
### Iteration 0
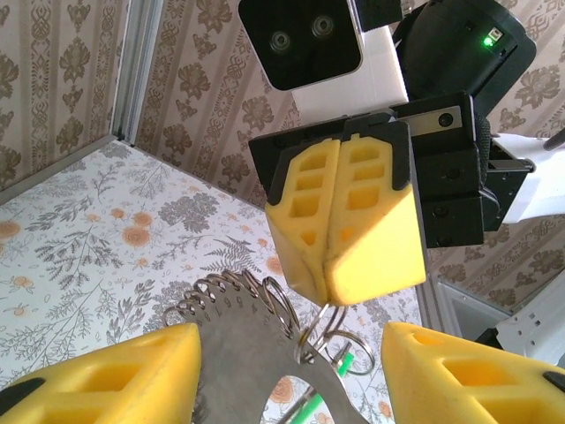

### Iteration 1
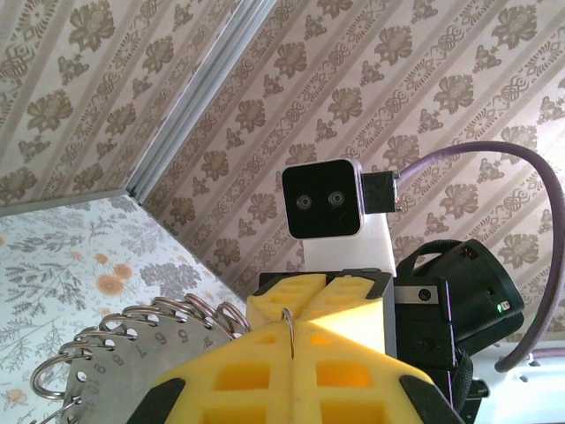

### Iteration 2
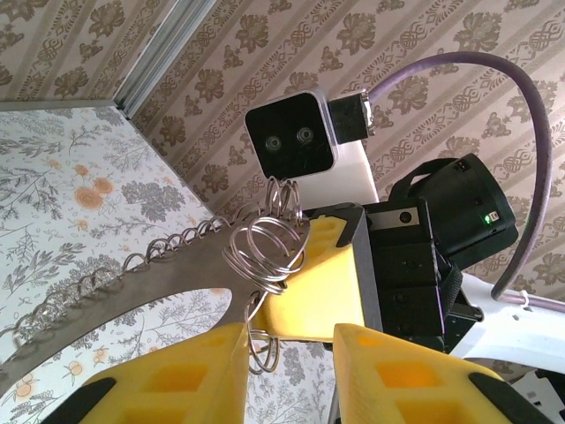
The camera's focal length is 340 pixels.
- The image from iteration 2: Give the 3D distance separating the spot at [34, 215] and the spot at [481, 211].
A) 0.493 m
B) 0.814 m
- A
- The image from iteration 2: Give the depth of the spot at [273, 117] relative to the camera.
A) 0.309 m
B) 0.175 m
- B
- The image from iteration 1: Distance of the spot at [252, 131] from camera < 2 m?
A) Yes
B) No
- A
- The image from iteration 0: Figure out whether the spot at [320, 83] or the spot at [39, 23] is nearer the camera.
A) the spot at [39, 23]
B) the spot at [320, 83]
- B
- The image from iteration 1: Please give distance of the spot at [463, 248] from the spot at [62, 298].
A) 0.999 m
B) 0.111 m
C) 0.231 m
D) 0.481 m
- D
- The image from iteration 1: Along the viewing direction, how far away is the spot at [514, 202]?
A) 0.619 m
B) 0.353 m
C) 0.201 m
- A
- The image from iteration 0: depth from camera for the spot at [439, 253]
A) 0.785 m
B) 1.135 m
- A
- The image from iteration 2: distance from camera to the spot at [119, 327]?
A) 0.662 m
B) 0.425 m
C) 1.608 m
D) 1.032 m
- B
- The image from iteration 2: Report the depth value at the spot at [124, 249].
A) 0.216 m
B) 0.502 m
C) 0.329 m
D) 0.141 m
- B
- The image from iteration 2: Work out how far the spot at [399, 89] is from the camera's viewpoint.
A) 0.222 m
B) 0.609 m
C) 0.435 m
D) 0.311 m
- B
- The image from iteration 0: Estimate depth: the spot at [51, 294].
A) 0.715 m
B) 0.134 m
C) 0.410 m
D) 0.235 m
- C
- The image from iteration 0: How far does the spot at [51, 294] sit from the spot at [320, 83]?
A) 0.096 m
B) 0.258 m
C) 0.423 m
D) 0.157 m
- C
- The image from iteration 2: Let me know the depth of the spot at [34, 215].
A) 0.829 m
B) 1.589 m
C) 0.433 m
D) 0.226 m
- C
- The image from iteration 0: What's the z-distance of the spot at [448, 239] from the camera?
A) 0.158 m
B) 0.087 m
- A
